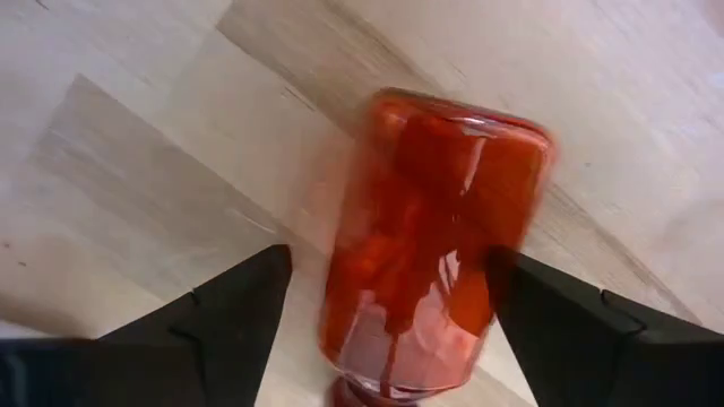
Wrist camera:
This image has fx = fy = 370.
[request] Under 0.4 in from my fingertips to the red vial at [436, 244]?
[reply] No.
